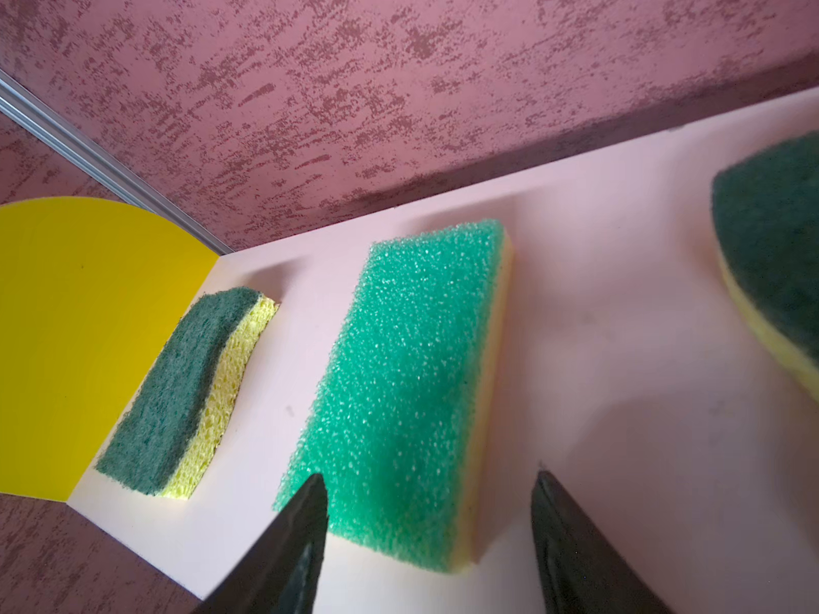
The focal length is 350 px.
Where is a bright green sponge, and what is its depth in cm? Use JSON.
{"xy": [394, 431], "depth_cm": 11.2}
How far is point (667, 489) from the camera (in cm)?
8.8
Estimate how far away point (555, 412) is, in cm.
11.1
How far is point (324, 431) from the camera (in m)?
0.13
